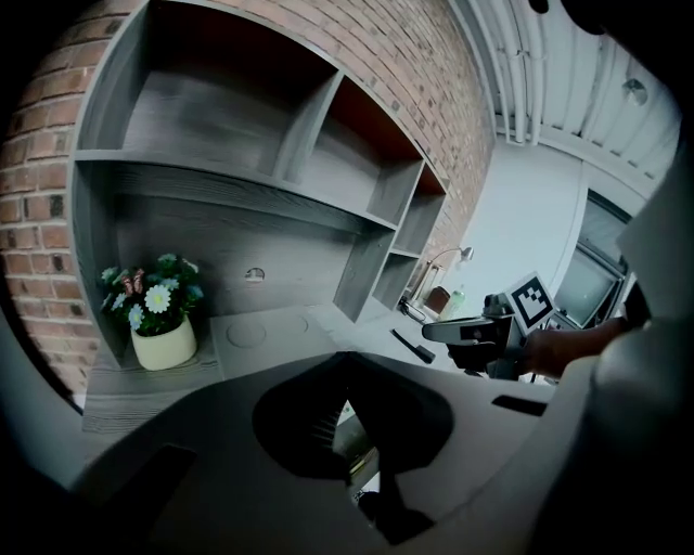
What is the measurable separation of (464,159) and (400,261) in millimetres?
941

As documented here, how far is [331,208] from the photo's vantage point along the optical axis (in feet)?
1.330

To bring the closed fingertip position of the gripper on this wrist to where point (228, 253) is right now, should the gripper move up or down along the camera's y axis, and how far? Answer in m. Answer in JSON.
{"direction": "up", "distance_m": 0.103}

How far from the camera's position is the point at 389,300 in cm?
74.0

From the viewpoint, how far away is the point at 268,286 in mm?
426

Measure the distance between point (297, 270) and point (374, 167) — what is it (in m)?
0.390

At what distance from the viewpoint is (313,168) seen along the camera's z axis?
13.54 inches

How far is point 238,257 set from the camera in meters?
0.338

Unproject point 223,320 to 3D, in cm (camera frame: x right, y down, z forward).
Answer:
(-26.1, 9.7, 30.0)

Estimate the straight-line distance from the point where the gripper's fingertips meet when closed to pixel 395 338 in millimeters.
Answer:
492

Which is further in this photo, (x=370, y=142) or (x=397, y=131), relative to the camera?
(x=370, y=142)

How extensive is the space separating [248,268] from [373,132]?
0.455m

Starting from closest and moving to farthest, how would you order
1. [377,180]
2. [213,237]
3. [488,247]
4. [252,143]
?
1. [252,143]
2. [213,237]
3. [377,180]
4. [488,247]

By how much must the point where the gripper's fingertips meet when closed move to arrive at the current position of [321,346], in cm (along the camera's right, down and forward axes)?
(-6.1, 10.5, 23.6)

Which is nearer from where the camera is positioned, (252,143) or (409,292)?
(252,143)

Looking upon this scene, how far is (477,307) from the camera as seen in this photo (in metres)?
1.529

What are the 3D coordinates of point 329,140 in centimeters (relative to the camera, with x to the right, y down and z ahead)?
(-3.8, -32.5, 32.7)

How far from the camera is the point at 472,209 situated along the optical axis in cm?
143.1

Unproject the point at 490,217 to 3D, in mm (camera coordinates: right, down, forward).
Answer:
(1619, -648, 1411)

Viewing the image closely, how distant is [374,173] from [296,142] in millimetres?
309

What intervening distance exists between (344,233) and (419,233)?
0.340 m

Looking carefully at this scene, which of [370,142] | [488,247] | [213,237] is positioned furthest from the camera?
[488,247]

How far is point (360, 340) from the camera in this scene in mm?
480

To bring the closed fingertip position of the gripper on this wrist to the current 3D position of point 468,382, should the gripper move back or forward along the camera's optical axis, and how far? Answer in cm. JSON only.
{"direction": "back", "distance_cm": 6.4}

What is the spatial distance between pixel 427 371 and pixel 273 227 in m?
0.392

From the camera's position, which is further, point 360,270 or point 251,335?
point 360,270

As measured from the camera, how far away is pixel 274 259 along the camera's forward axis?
1.320 feet
